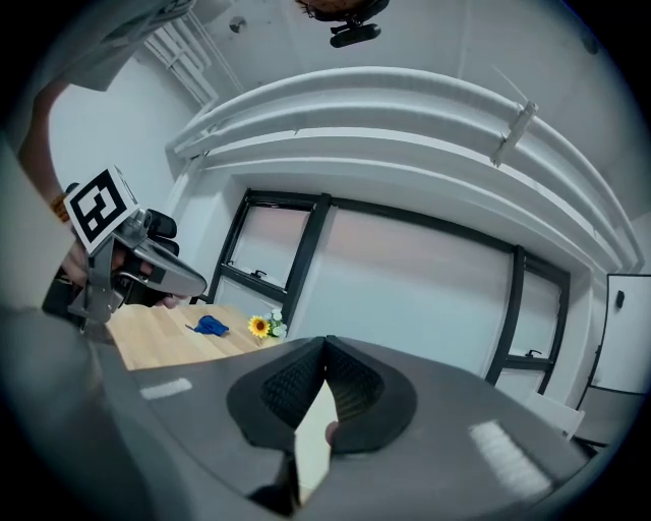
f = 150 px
I'd like the distance from the camera to the spot at (185,251). Tell me briefly.
Looks like 123.8 centimetres.
Estimate the depth separation of the spot at (230,183) relative to the spot at (467,278). Tell me briefly.
By about 39.4 centimetres.
Could you tell me how far apart the spot at (230,183) and the spot at (467,278) really are? Tell me briefly.
Around 217.4 centimetres, point to point.
Depth of the spot at (291,333) from the viewer? Tell me briefly.
Close to 114.2 centimetres.
Depth to the spot at (292,285), please. Tell me briefly.
111.9 centimetres or so.
Please report the distance between the lens and the spot at (191,253). Tell me briefly.
Roughly 119.3 centimetres.
